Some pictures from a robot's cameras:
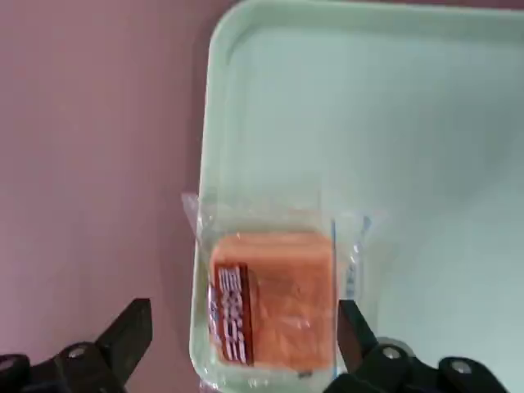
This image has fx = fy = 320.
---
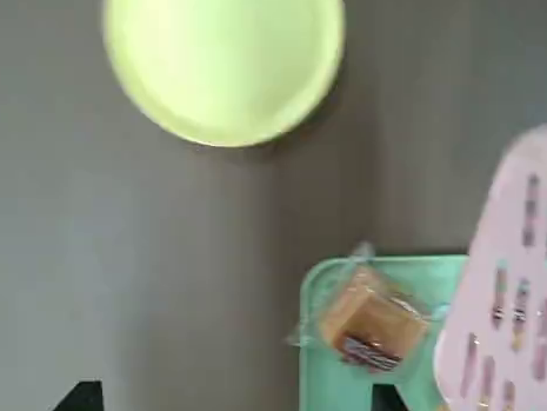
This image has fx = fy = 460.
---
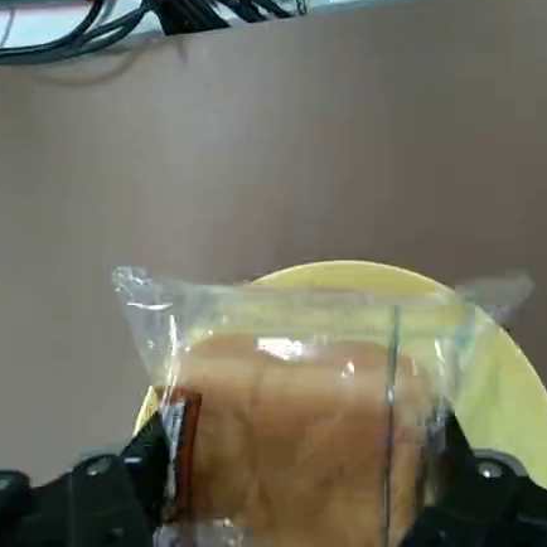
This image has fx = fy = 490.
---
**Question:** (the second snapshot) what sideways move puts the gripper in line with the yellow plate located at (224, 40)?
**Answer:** Left 1.1 inches.

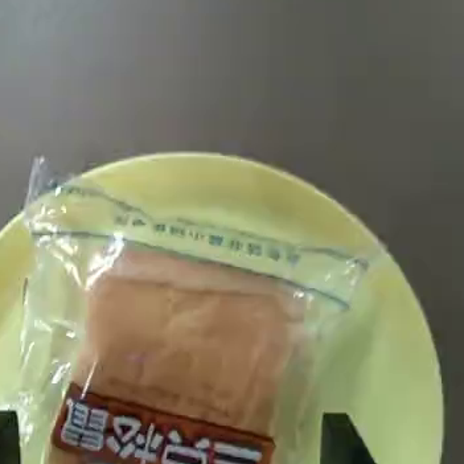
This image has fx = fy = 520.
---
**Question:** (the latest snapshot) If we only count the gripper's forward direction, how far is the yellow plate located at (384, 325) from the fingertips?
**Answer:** Approximately 1.9 inches.

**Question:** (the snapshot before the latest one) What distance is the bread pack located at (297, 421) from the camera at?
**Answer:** Approximately 5.1 inches.

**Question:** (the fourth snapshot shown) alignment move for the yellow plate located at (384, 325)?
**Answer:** Right 3.1 inches, up 0.7 inches.

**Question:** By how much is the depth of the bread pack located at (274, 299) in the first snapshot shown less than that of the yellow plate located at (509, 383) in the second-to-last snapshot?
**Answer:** 1.7 inches.

